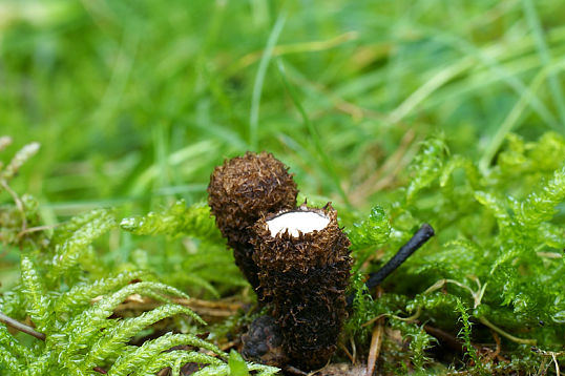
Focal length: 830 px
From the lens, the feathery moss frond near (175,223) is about 75 mm away.
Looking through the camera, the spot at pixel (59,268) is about 74 mm away.
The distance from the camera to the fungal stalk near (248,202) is 65 mm.
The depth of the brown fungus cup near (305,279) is 62 mm.
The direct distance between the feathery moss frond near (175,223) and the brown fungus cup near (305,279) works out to 18 mm.
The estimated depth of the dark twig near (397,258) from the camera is 71 mm.
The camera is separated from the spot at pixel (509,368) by 66 mm.
